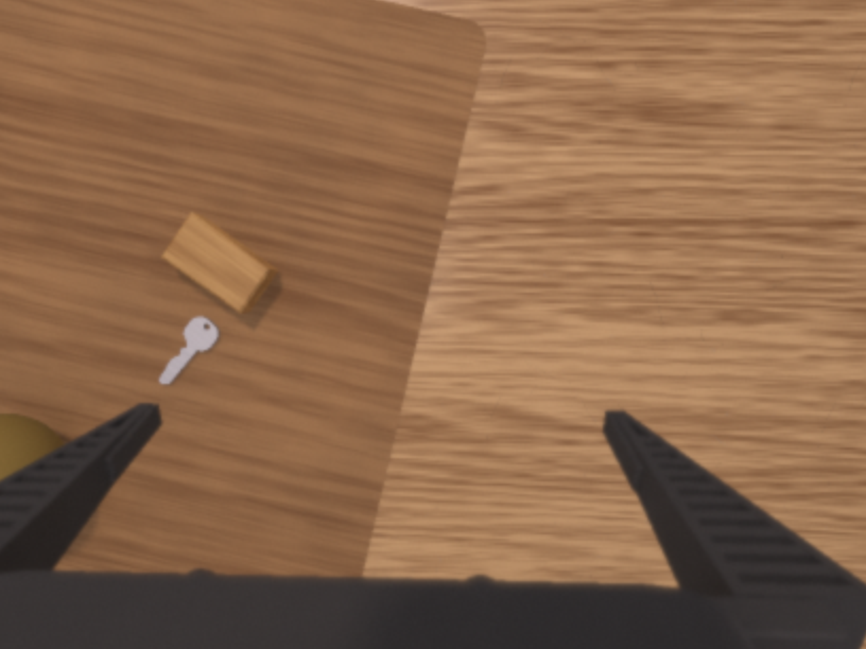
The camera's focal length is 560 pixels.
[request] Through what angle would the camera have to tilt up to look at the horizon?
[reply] 87 degrees
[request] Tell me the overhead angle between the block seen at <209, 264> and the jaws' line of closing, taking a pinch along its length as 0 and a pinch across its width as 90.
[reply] 35 degrees
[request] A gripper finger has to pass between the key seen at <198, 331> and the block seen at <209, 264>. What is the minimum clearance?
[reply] 17 millimeters
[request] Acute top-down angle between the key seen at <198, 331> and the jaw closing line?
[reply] 50 degrees
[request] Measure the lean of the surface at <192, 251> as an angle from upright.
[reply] 90 degrees
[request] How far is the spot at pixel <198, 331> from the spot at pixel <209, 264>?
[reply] 44 millimeters
